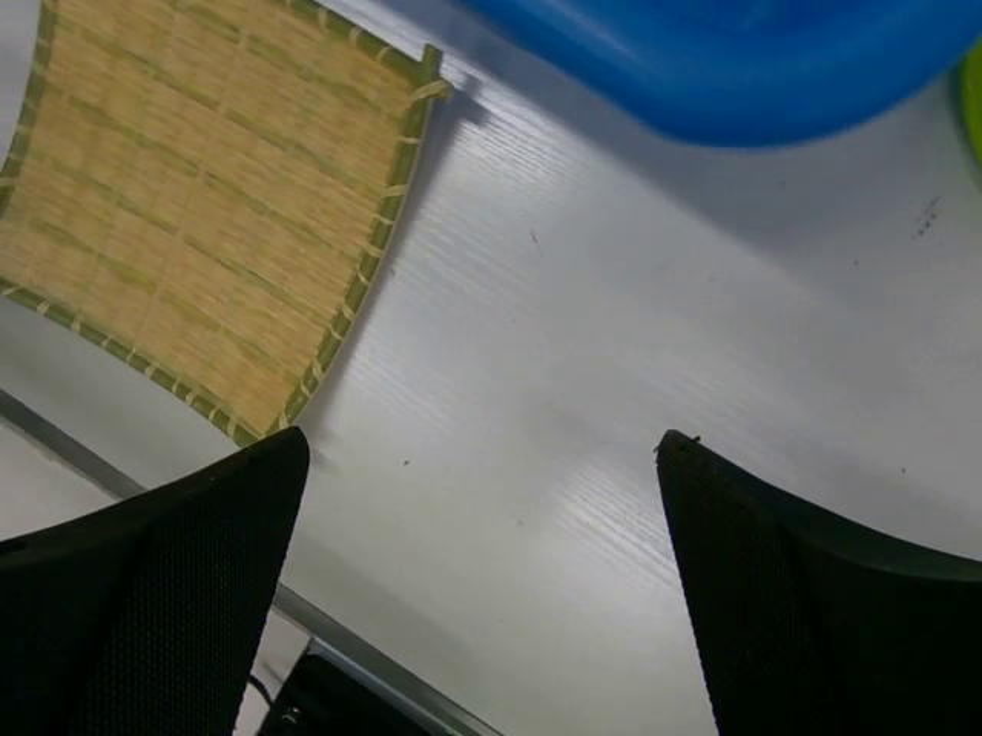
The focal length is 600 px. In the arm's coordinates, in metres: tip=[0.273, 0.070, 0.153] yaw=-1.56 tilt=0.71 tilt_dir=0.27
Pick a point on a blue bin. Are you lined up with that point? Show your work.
Blue bin: at (721, 72)
Spot straight below the gripper: (558, 348)
Offset right in the picture ~ 0.052 m
Offset up in the picture ~ 0.081 m
Picture right, in the arm's axes = (cos(yaw), sin(yaw)) = (cos(-1.56), sin(-1.56)) = (0.011, -1.000)
Picture up, in the arm's axes = (-sin(yaw), cos(yaw)) = (1.000, 0.011)
Move = offset right * picture right + offset up * picture up = 0.052 * (0.011, -1.000) + 0.081 * (1.000, 0.011) = (0.082, -0.051) m
New position = tip + move = (0.273, 0.070) + (0.082, -0.051) = (0.355, 0.019) m
Length of the move = sqrt(0.082**2 + (-0.051)**2) = 0.097 m
Lined up (within 0.02 m)? 0.097 >= 0.02, so no
